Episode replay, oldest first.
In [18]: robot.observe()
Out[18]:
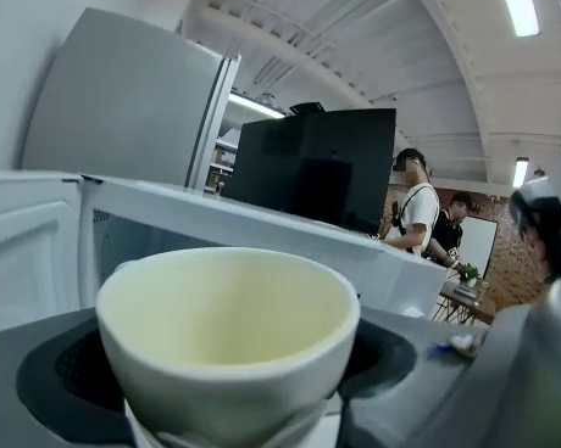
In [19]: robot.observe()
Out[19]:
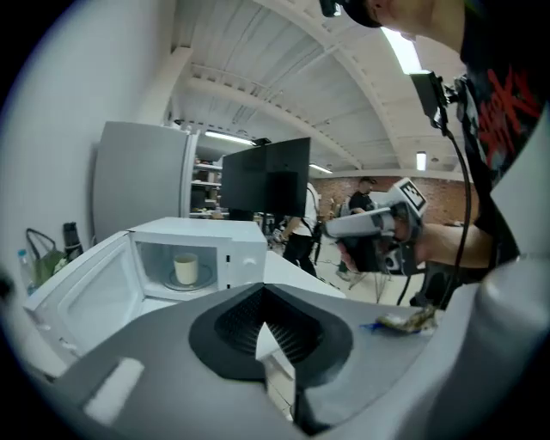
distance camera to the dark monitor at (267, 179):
129 cm
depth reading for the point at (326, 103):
175 cm
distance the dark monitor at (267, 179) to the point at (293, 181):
29 cm
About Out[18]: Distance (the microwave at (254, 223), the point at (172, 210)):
7 cm
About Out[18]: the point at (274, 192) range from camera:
134 cm
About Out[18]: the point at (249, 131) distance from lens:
150 cm
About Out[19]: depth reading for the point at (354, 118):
195 cm
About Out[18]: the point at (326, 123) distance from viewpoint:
111 cm
